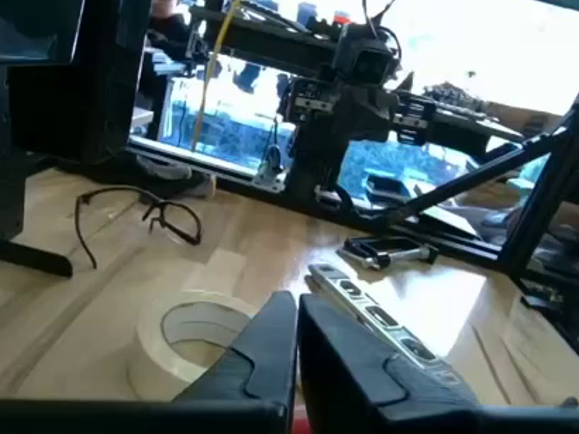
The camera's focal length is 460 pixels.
Question: What's the distance to pixel x=385, y=220 from the camera position? Round it. Reply in plain English.
Answer: Around 79 cm.

Question: please estimate depth for pixel x=537, y=145
Round it. Reply in plain English.
Answer: Close to 75 cm.

Question: Nearer to camera: pixel x=368, y=79, or pixel x=519, y=159? Reply in plain English.
Answer: It's pixel x=368, y=79.

Question: Which is the far one, pixel x=164, y=188 or pixel x=431, y=319? Reply in plain English.
Answer: It would be pixel x=164, y=188.

Question: From where this photo was taken, how far away is pixel x=406, y=293? Round it. Reply in plain English.
Answer: Its depth is about 60 cm.

Question: In the actual world, pixel x=385, y=220 is how far from pixel x=406, y=293? Round it. Reply in plain English.
Answer: Around 21 cm.

